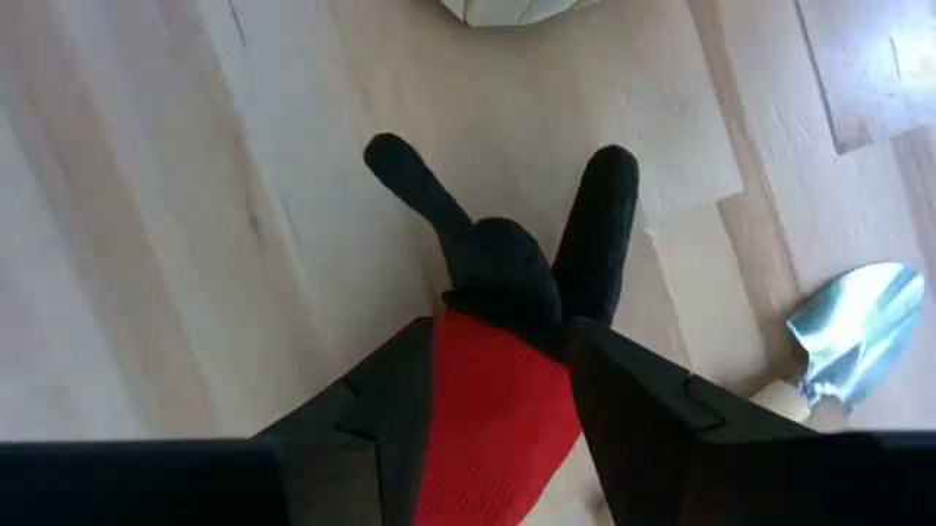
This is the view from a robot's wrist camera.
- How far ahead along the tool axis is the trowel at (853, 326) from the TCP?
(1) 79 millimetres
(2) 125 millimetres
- 1
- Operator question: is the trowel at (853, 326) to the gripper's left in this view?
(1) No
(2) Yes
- 1
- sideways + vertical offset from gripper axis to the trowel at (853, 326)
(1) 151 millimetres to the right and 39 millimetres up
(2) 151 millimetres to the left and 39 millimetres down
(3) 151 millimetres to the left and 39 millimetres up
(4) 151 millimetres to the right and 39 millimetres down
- 4
